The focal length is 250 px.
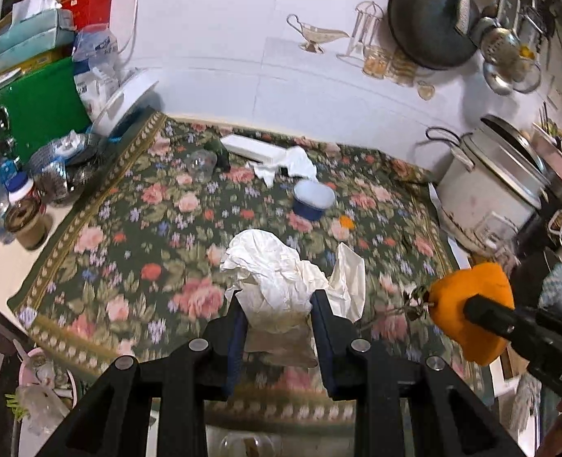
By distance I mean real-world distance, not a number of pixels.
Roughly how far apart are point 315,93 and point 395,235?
1.148 ft

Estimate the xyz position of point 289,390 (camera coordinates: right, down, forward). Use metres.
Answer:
(0.009, 0.175, 0.232)

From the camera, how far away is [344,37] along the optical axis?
1.318 ft

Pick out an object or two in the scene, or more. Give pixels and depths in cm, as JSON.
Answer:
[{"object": "floral cloth", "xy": [137, 233], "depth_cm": 33.5}]

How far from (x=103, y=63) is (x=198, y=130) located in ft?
0.975

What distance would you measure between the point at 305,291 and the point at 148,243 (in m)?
0.291

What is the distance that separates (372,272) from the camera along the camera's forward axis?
14.74 inches

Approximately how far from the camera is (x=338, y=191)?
0.510 metres

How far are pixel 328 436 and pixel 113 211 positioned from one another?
446 mm

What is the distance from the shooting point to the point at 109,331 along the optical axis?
22.7 centimetres

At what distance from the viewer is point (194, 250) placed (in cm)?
33.8

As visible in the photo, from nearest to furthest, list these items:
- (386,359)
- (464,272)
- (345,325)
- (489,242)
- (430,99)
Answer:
(386,359) → (345,325) → (464,272) → (489,242) → (430,99)

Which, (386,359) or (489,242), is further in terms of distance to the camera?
(489,242)

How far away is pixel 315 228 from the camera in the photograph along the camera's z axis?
1.374 feet

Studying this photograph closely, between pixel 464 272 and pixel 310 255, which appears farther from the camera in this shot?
pixel 310 255

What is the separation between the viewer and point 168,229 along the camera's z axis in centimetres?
35.3

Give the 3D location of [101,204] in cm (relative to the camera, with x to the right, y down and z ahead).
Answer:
(-31.4, -4.5, 35.9)

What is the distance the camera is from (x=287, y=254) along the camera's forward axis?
13.6cm
